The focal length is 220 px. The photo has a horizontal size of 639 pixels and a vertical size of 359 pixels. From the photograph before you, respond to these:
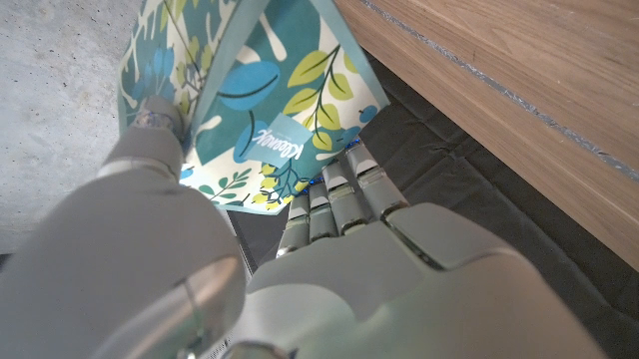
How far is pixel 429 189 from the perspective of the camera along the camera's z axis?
2.010 feet

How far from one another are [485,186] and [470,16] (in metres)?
0.403

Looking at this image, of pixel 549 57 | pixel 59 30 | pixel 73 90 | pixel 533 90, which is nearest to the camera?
pixel 549 57

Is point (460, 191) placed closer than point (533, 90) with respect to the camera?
No

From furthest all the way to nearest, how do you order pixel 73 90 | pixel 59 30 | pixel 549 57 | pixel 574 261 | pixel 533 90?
pixel 73 90
pixel 59 30
pixel 574 261
pixel 533 90
pixel 549 57

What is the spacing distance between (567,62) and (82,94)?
117.4cm

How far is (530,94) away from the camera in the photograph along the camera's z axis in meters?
0.303

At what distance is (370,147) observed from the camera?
28.07 inches

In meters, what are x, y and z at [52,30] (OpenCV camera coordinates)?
(-0.722, -0.391, 0.618)

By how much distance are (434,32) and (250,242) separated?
2.783 feet

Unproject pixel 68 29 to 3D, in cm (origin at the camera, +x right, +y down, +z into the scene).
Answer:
(-69.6, -40.4, 63.4)

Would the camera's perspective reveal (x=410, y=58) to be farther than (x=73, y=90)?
No

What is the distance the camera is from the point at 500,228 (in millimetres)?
529

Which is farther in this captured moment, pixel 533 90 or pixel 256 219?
pixel 256 219

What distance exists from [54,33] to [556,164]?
1.207m

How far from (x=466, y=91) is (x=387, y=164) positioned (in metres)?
0.279

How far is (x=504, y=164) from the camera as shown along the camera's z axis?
1.776ft

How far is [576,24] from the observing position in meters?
0.197

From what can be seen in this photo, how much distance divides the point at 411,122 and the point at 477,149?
0.180 metres

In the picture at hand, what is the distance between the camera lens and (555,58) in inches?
9.32

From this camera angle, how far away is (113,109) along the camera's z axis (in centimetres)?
83.2

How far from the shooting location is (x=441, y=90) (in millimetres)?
518

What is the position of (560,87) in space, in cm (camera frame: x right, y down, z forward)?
(28.1, -10.3, 25.6)
